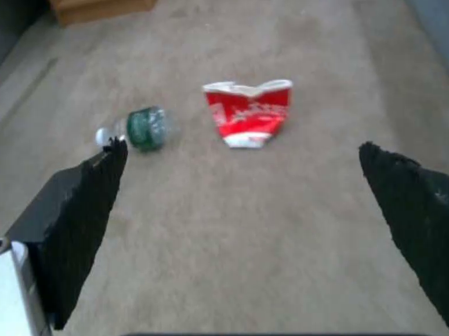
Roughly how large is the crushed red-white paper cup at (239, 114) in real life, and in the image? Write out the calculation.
Real span ~ 14.5 cm
Opposite edges: (212, 115), (287, 113)
Span in pixels = sqrt((287 - 212)**2 + (115 - 113)**2) = 75 px
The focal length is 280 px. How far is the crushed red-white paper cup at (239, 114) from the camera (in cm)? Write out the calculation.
Depth = focal length * real span / span in pixels = 280 * 14.5 / 75 = 54.1 cm
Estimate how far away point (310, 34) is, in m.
0.727
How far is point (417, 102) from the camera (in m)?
0.514
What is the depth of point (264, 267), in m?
0.399
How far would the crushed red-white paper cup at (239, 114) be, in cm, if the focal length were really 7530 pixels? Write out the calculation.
Depth = focal length * real span / span in pixels = 7530 * 14.5 / 75 = 1455.8 cm
